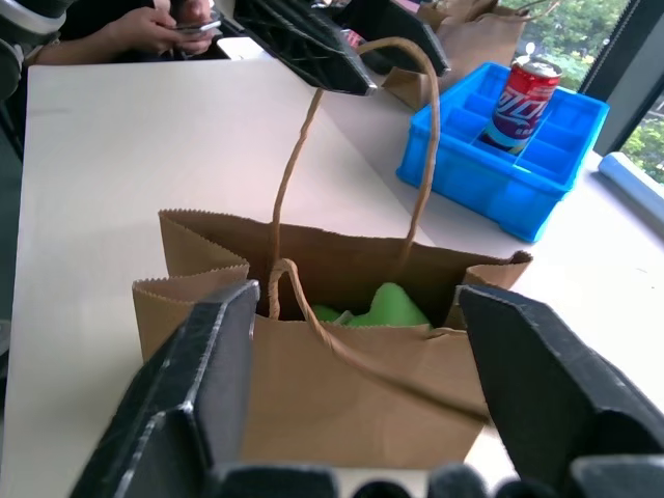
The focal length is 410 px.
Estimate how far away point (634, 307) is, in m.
0.44
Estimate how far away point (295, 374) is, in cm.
18.9
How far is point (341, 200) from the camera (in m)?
0.49
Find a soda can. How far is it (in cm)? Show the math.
Position in the image: (533, 80)
Edges: (501, 95), (542, 113)
Size in pixels = sqrt((542 - 501)^2 + (113 - 95)^2) = 45 px
True size ≈ 5.9 cm
Distance = focal length * true size / size in pixels = 410 * 5.9 / 45 = 53.8 cm
